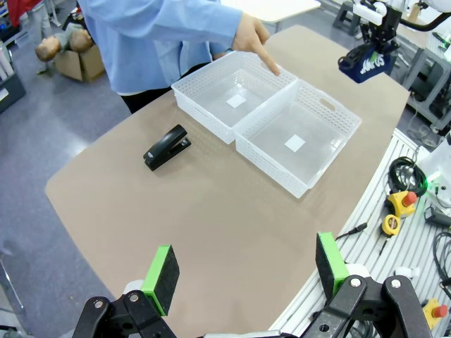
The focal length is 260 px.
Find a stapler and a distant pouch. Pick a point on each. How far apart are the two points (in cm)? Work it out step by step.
Stapler: at (167, 146), depth ≈ 56.1 cm
Distant pouch: at (365, 60), depth ≈ 54.8 cm
Gap across the image ≈ 54.2 cm
Depth gap = 56.1 − 54.8 = 1.3 cm
Straight-line distance = √(gap across the image² + depth gap²) = √(54.2² + 1.3²) = 54.2 cm
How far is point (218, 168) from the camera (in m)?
0.593
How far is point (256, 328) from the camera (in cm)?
41.8
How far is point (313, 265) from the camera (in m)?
0.488
